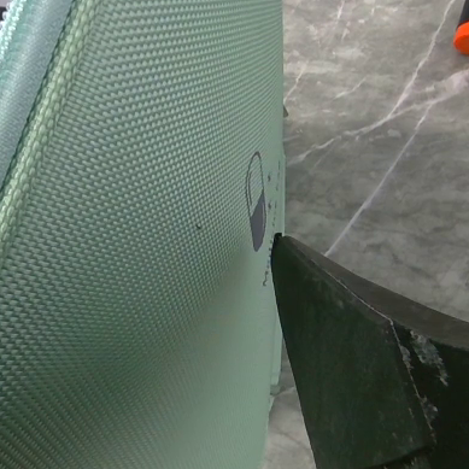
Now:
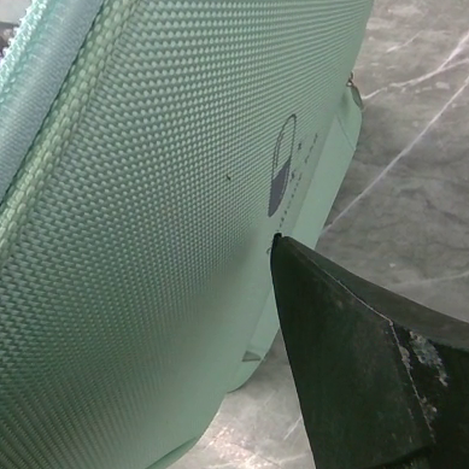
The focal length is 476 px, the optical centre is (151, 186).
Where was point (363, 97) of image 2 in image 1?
[317, 146]
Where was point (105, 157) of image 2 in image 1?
moved
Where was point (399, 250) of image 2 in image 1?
hidden
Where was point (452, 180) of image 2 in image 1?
[414, 232]
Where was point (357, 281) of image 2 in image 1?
on the gripper
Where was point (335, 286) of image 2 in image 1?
on the gripper
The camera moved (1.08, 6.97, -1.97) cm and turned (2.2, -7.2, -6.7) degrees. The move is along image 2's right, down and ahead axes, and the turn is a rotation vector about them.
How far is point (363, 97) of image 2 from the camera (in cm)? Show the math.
Match in image 1: (317, 146)
Lens distortion: small
With the camera's turn undone = (317, 146) rotated by (-2.2, 7.2, 6.7) degrees = (390, 187)
Disparity in y = 187 − 97 = 90 px
Pixels from centre = 187 − 186 = 1 px
Depth = (focal length × move down − pixels from centre × move ahead) ÷ disparity = (476 × 6.97 − 1 × (-1.97)) ÷ 90 = (3317.72 − (-1.97)) ÷ 90 = 3319.69 ÷ 90 = 36.9 cm
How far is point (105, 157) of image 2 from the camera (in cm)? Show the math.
Match in image 1: it moved, so can't triangulate
Estimated depth ≈ 7.3 cm
